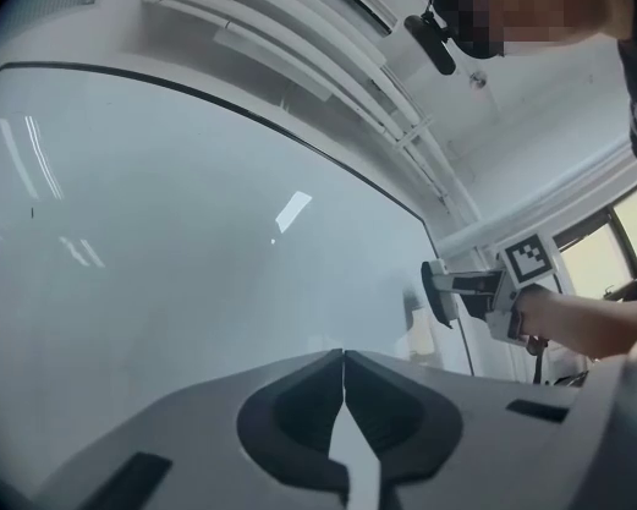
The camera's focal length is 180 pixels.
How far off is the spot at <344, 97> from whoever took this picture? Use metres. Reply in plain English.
Looking through the camera, the spot at <344, 97> is about 1.010 m away.

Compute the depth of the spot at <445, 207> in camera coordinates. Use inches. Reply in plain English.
In camera coordinates, the spot at <445, 207> has a depth of 71.2 in.

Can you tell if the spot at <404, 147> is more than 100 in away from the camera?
No

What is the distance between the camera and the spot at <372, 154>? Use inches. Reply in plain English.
The spot at <372, 154> lies at roughly 63.6 in from the camera.

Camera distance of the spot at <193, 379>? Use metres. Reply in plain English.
The estimated depth of the spot at <193, 379> from the camera is 0.111 m.

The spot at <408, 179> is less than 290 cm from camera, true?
Yes

